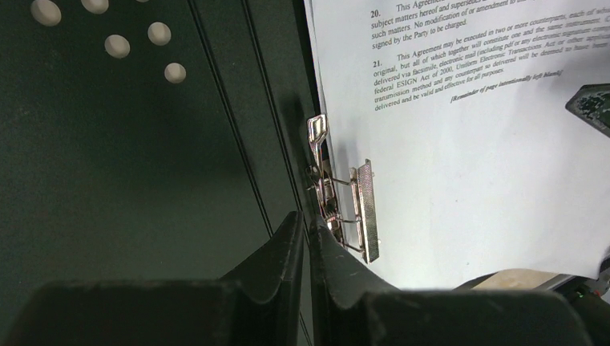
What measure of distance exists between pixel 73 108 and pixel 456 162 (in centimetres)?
21.0

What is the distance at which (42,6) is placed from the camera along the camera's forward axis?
0.111 metres

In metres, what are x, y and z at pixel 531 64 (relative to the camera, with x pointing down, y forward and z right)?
(-0.067, 0.214, 0.140)

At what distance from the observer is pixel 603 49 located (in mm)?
230

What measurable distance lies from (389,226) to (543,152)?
142mm

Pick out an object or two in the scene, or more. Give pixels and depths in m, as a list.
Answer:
- metal spine clip [347,202]: 0.191 m
- folder [102,162]: 0.139 m

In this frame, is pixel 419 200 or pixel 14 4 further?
pixel 419 200

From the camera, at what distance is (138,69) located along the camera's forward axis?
130 millimetres

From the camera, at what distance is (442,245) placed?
0.263 m

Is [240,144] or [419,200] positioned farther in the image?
[419,200]

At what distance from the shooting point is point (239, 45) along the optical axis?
0.141 metres

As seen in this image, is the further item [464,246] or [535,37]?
[464,246]

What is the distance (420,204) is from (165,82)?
171mm

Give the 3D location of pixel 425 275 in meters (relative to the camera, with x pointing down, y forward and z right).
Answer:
(0.081, 0.272, 0.095)

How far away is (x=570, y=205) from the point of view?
0.323 metres

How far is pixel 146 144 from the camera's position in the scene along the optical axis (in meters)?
0.143

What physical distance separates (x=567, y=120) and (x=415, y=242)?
147 mm

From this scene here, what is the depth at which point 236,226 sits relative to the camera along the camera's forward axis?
0.179m
